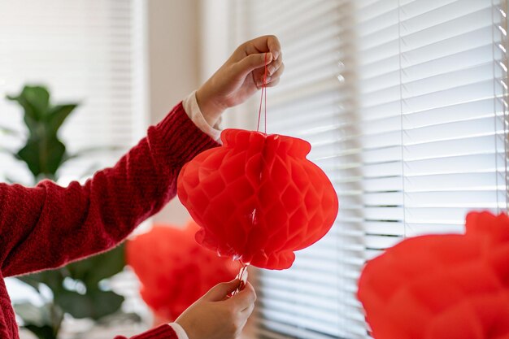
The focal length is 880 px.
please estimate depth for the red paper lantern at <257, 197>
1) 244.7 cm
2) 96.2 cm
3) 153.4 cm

2)

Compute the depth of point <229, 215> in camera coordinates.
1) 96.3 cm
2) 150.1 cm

1)

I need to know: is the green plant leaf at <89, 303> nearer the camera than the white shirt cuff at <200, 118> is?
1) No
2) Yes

1)

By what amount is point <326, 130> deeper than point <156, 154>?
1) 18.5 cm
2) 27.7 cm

2)

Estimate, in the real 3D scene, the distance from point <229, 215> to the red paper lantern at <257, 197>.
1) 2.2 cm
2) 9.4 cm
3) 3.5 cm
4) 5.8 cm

3)

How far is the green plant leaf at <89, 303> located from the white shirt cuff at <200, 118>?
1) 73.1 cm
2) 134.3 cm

1)

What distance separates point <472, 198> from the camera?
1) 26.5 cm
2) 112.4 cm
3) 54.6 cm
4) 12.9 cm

2)

